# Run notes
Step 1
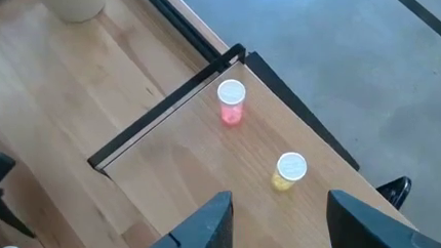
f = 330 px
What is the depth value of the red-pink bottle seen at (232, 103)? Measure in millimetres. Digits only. 317
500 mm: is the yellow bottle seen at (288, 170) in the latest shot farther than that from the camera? No.
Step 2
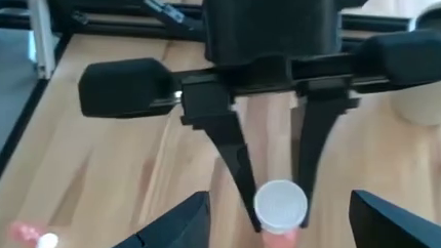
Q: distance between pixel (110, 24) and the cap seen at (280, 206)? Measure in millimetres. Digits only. 583
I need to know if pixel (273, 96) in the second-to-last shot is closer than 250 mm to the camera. No.
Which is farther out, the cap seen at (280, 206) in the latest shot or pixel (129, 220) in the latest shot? pixel (129, 220) in the latest shot
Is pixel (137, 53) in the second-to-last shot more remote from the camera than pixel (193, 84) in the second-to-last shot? Yes.
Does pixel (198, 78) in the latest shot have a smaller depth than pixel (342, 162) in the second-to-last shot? Yes.
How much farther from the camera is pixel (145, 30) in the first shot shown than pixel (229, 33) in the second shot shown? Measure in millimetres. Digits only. 469
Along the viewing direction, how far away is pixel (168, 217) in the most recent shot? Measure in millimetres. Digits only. 84
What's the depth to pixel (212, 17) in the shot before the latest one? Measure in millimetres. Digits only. 1650
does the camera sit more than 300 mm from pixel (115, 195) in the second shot Yes.
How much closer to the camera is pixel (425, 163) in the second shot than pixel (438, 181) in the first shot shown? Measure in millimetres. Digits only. 850
